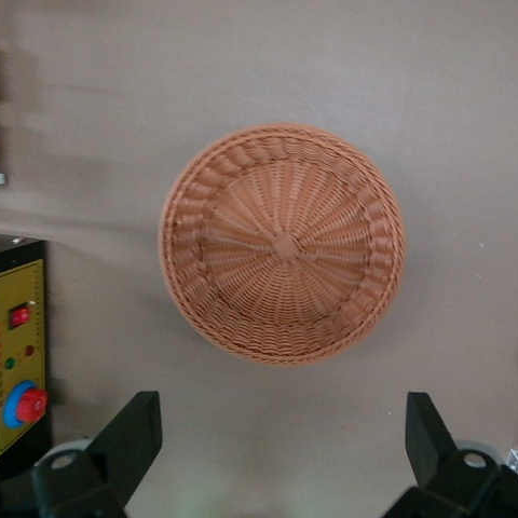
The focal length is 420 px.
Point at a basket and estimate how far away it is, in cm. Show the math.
Location: (283, 231)
Edge pixels: (160, 259), (403, 230)
Size in pixels = sqrt((403 - 160)^2 + (259 - 230)^2) = 245 px
Physical size ≈ 29.0 cm
Distance from the camera = focal length * physical size / size in pixels = 420 * 29.0 / 245 = 49.7 cm
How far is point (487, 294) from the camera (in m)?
0.570
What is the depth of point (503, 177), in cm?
53.5
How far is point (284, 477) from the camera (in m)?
0.634
